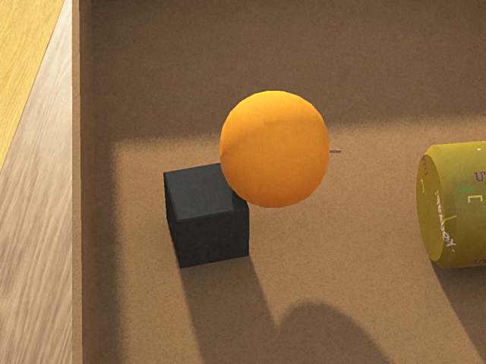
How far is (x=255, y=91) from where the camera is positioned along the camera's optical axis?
2.979 ft

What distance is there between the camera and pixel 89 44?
35.89 inches

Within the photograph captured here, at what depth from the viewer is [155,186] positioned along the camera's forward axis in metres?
0.83

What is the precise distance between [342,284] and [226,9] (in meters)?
0.34

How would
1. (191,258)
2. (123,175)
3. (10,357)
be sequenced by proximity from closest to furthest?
(10,357)
(191,258)
(123,175)

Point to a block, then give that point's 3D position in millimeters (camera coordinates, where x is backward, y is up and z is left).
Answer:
(205, 216), at (-734, -24, 26)

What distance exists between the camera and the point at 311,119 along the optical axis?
0.71 meters

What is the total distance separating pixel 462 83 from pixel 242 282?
29.3 cm

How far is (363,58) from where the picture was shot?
94.0cm

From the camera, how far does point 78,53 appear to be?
0.76 meters

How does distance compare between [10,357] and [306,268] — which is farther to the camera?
[306,268]

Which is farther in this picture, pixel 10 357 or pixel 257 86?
pixel 257 86

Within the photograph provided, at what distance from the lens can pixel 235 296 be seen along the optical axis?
29.44 inches

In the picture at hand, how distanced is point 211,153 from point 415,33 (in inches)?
9.57

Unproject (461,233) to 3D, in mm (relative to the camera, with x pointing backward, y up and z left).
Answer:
(-710, -35, -146)

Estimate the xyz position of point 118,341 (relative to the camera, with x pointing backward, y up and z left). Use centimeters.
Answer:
(-72.0, -10.9, 8.5)

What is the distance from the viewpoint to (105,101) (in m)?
0.90

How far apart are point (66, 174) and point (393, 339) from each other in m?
0.29
